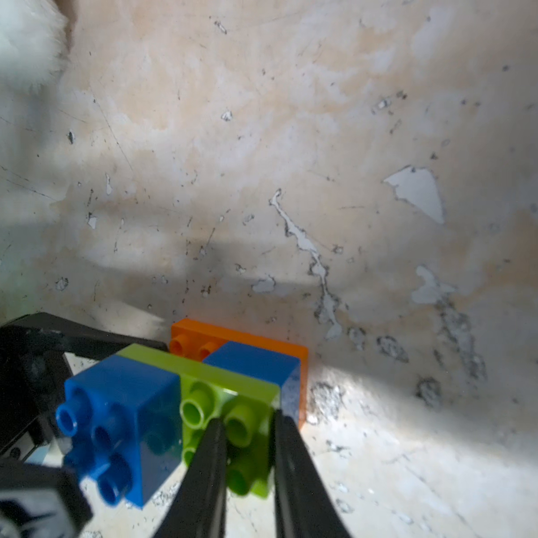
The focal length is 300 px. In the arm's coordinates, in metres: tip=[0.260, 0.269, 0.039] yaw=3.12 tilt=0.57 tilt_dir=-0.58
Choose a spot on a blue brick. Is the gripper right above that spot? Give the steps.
Blue brick: at (117, 415)
Spot straight below the gripper: (243, 434)
Error right in the picture ≈ -0.030 m
Error up in the picture ≈ 0.010 m
Picture right, in the arm's axes = (cos(yaw), sin(yaw)) = (cos(3.12), sin(3.12)) = (-1.000, 0.022)
Picture up, in the arm's axes = (-sin(yaw), cos(yaw)) = (-0.022, -1.000)
Move = error right × picture right + error up × picture up = -0.030 × (-1.000, 0.022) + 0.010 × (-0.022, -1.000) = (0.030, -0.011) m
Goal = tip + move = (0.260, 0.269) + (0.030, -0.011) = (0.290, 0.258) m
Distance to move = √(0.030² + (-0.011)²) = 0.032 m
Lined up (within 0.02 m)? 0.032 ≥ 0.02, so no
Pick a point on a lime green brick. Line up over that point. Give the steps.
Lime green brick: at (233, 396)
Spot straight below the gripper: (243, 434)
Error right in the picture ≈ 0.000 m
Error up in the picture ≈ 0.016 m
Picture right, in the arm's axes = (cos(yaw), sin(yaw)) = (cos(3.12), sin(3.12)) = (-1.000, 0.022)
Picture up, in the arm's axes = (-sin(yaw), cos(yaw)) = (-0.022, -1.000)
Move = error right × picture right + error up × picture up = 0.000 × (-1.000, 0.022) + 0.016 × (-0.022, -1.000) = (0.000, -0.016) m
Goal = tip + move = (0.260, 0.269) + (0.000, -0.016) = (0.260, 0.253) m
Distance to move = √(0.000² + (-0.016)²) = 0.016 m
Lined up already (within 0.02 m)? 0.016 < 0.02, so yes
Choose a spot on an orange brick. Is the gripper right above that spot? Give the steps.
Orange brick: at (197, 339)
Spot straight below the gripper: (243, 434)
Error right in the picture ≈ -0.033 m
Error up in the picture ≈ 0.015 m
Picture right, in the arm's axes = (cos(yaw), sin(yaw)) = (cos(3.12), sin(3.12)) = (-1.000, 0.022)
Picture up, in the arm's axes = (-sin(yaw), cos(yaw)) = (-0.022, -1.000)
Move = error right × picture right + error up × picture up = -0.033 × (-1.000, 0.022) + 0.015 × (-0.022, -1.000) = (0.033, -0.016) m
Goal = tip + move = (0.260, 0.269) + (0.033, -0.016) = (0.293, 0.253) m
Distance to move = √(0.033² + (-0.016)²) = 0.037 m
Lined up (within 0.02 m)? 0.037 ≥ 0.02, so no
